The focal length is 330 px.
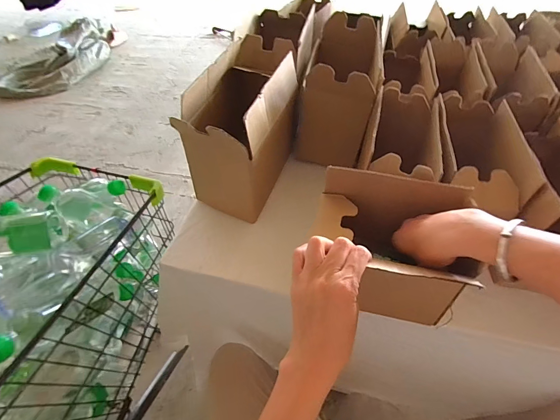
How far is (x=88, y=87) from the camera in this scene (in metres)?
2.42

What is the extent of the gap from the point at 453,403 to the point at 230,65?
2.995ft

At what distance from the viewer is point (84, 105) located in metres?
2.30

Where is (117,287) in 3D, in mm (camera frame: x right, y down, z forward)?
(-291, 140, 599)

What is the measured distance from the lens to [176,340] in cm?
75.2

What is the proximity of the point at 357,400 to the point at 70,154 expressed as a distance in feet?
6.29

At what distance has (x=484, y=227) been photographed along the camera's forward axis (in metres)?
0.31

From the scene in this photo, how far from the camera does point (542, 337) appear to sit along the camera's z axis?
18.36 inches

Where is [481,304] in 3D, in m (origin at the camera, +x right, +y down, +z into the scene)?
(0.326, 0.153, 0.514)

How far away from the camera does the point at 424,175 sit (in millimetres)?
421

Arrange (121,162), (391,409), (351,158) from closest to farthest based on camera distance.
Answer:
(351,158) < (391,409) < (121,162)

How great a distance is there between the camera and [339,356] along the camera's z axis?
31.9 cm

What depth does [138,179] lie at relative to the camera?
0.67 meters

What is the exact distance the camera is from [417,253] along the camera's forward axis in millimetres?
370

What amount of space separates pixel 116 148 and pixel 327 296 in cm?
195.9

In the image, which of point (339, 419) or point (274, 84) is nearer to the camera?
point (274, 84)

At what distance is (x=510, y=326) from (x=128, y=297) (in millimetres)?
656

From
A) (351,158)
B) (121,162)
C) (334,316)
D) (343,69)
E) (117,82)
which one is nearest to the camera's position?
(334,316)

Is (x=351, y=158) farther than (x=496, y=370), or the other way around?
(x=496, y=370)

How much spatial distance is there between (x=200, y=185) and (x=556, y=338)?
0.61 metres

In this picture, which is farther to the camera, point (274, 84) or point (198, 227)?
point (198, 227)

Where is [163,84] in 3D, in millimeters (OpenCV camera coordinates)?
(-814, -883, 2327)

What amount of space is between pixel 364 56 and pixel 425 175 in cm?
39.0
